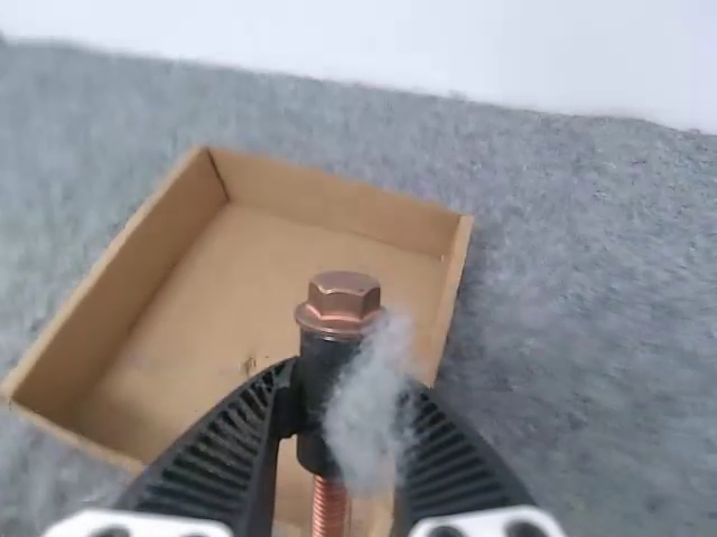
Pixel (364, 99) or the black cylindrical sleeve at (317, 386): which one is farther away from the camera?
pixel (364, 99)
Please compare the open brown cardboard box at (157, 336) and the copper-coloured hex-head bolt at (340, 304) and say which is nearer to the camera.
copper-coloured hex-head bolt
is pixel (411, 50) more distant from the lens than pixel (34, 434)
Yes or no?
yes
For pixel (621, 200) and pixel (42, 496), which is farther from the camera?
pixel (621, 200)
Pick the farther one: pixel (62, 178) or pixel (65, 69).
pixel (65, 69)
The copper-coloured hex-head bolt at (340, 304) to pixel (34, 434), how far? Use cm. Leave out the unit.
19.3
